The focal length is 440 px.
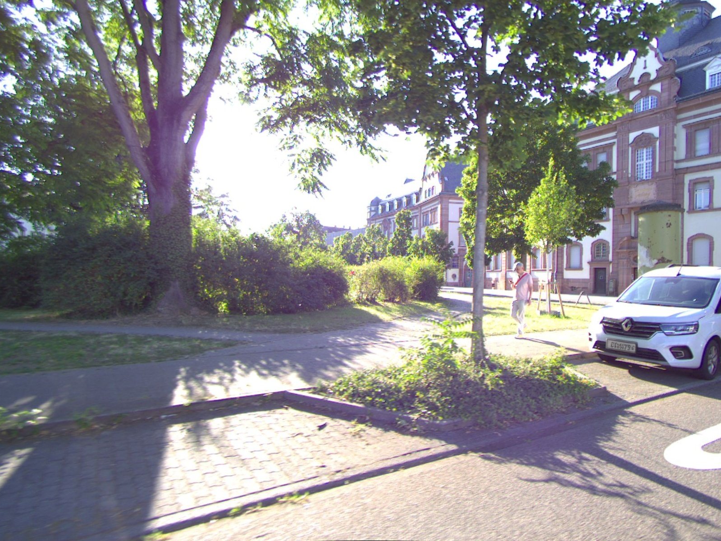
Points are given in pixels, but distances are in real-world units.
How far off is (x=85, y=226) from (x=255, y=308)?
4.54 m

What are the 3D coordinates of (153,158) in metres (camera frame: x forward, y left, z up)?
(11.62, 5.33, 2.78)

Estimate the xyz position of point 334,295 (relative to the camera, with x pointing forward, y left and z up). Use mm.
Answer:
(16110, 938, -877)

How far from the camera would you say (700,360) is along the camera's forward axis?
693 cm

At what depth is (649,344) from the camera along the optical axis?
6920mm

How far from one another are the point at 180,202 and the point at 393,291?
1054 centimetres

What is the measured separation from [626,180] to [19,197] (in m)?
41.8

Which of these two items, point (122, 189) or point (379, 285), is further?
point (379, 285)

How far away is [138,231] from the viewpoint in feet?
38.5

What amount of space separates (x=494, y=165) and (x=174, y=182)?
8.29 metres

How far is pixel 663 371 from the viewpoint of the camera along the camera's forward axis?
7.05 metres

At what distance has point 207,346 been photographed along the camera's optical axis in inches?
297

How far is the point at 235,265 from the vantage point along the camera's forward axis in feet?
39.7

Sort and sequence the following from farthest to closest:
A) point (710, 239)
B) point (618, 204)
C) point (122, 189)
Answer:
point (618, 204) → point (710, 239) → point (122, 189)

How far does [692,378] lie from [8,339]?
35.6ft

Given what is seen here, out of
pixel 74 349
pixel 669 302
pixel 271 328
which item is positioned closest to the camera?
pixel 74 349

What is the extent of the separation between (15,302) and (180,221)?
7.57 meters

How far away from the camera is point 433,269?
21.8 meters

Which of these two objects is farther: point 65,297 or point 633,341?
point 65,297

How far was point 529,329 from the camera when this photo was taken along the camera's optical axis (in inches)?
423

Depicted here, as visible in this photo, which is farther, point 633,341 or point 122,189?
point 122,189

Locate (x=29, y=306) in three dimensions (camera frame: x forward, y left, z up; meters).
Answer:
(13.77, 10.09, -1.07)

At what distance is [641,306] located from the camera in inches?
287
